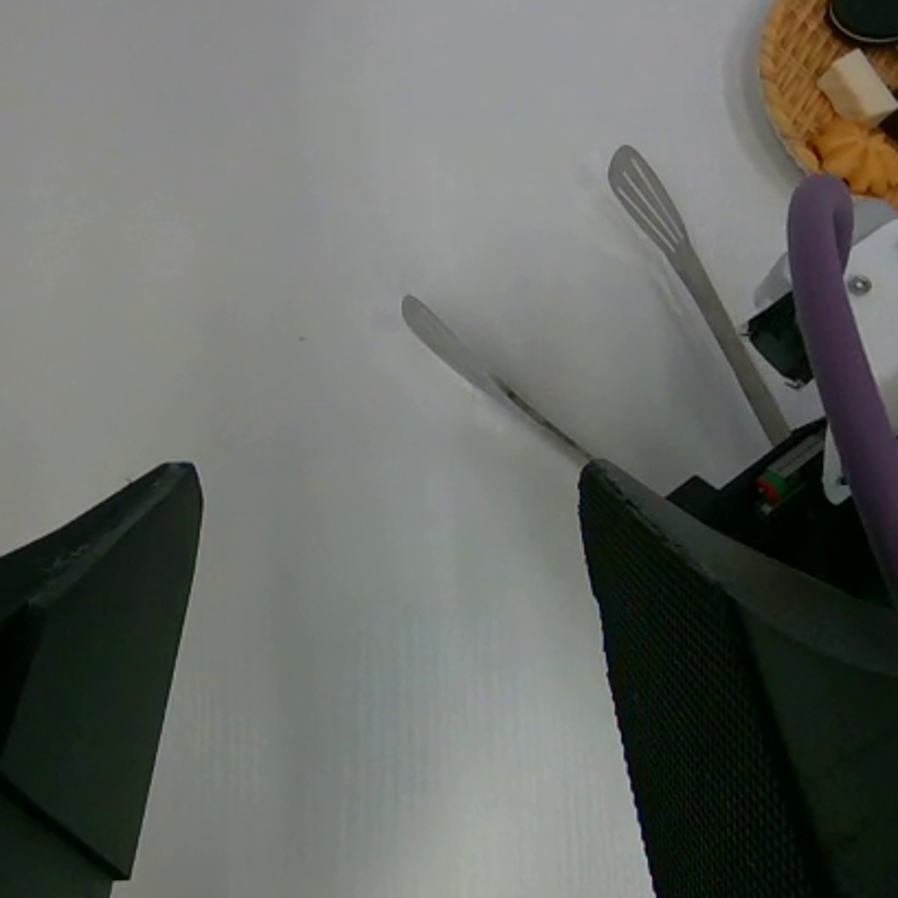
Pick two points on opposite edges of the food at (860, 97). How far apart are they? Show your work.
Physical size ≈ 3.6 cm
Edge pixels: (834, 61), (878, 122)
Size in pixels = sqrt((878 - 834)^2 + (122 - 61)^2) = 75 px
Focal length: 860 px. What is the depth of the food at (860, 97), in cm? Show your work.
Depth = focal length * physical size / size in pixels = 860 * 3.6 / 75 = 41.3 cm
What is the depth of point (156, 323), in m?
0.413
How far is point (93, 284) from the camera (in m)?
0.421
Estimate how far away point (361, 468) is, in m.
0.390
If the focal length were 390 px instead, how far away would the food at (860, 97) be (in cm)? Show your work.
Depth = focal length * physical size / size in pixels = 390 * 3.6 / 75 = 18.7 cm
